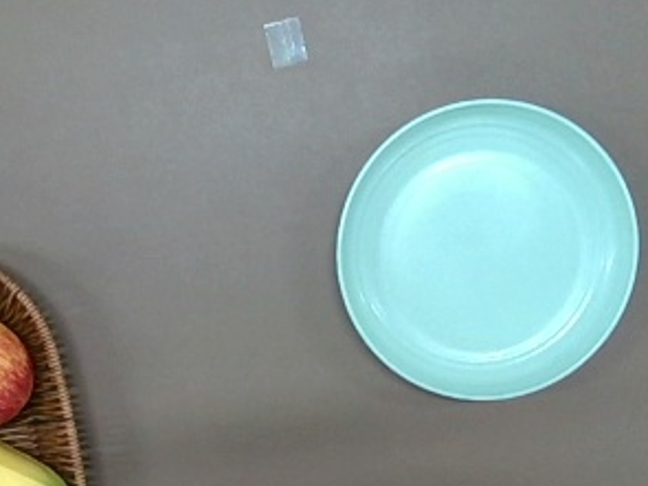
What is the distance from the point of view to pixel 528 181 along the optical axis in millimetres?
588

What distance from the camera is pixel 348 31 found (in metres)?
0.587

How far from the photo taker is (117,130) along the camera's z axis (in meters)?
0.584

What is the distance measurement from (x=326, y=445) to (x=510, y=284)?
16.9 cm

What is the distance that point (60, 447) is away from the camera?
571 mm

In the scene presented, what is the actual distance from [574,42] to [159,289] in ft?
1.059

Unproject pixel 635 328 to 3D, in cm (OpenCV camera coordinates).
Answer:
(21.2, 6.0, 59.8)

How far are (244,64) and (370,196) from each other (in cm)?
12.3

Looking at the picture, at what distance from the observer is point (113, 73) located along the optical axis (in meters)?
0.583

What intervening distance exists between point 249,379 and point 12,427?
0.565 feet

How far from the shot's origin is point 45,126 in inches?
22.95

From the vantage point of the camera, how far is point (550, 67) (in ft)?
1.939

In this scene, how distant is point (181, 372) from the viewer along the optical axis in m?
0.590

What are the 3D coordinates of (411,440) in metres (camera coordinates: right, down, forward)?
(0.061, 0.140, 0.596)

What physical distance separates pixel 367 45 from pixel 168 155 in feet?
0.501

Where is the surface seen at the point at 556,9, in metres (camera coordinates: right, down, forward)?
(0.151, -0.151, 0.590)

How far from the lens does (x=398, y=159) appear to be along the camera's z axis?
1.904 ft

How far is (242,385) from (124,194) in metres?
0.156
